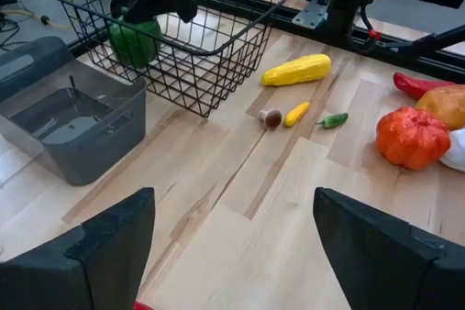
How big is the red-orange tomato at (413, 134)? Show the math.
True size ≈ 7.7 cm
Endpoints: (413, 108), (413, 169)
Size in the image = 169 - 108 = 61 px
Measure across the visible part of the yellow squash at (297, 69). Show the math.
True size ≈ 11.6 cm
Endpoints: (262, 75), (330, 64)
Size in the image = sqrt((330 - 262)^2 + (75 - 64)^2) = 69 px
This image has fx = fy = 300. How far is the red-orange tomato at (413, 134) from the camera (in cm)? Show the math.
Distance from the camera = focal length * true size / size in the image = 300 * 7.7 / 61 = 37.9 cm
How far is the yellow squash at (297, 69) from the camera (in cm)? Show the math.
Distance from the camera = focal length * true size / size in the image = 300 * 11.6 / 69 = 50.4 cm
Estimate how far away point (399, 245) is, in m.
0.07
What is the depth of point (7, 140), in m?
0.39
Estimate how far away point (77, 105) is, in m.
0.44
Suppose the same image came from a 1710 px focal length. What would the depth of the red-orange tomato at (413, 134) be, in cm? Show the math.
Distance from the camera = focal length * true size / size in the image = 1710 * 7.7 / 61 = 215.9 cm
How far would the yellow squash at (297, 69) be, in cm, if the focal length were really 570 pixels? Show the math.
Distance from the camera = focal length * true size / size in the image = 570 * 11.6 / 69 = 95.8 cm
